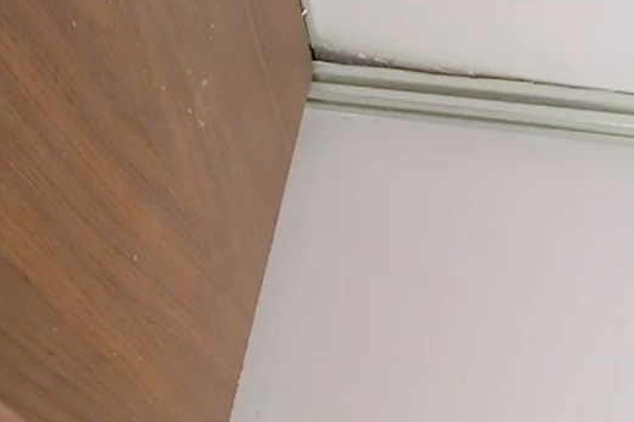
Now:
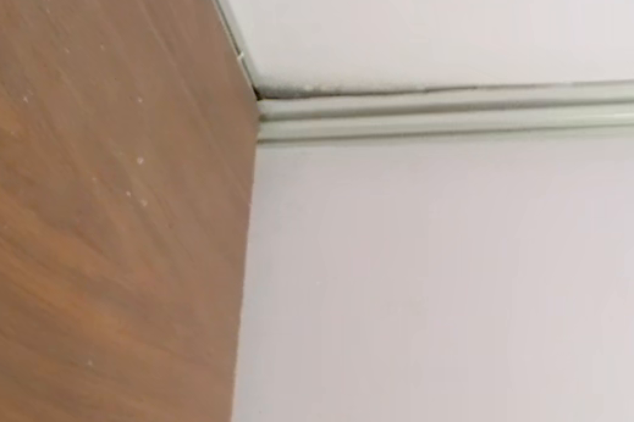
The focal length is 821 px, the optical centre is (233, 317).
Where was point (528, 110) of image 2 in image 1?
[573, 109]
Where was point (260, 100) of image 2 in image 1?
[315, 60]
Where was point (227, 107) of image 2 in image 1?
[286, 57]
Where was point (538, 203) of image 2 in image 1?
[568, 199]
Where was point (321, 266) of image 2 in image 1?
[352, 227]
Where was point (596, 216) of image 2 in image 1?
[623, 221]
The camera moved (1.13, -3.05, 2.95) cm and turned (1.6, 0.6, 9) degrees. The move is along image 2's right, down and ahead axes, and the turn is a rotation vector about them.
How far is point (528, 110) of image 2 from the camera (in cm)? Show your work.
In image 1: (573, 109)
Lens distortion: small, but non-square pixels can throw off triangulation
Depth ≈ 69.5 cm
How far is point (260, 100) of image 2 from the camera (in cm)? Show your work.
In image 1: (315, 60)
Lens distortion: small, but non-square pixels can throw off triangulation
Depth ≈ 77.2 cm
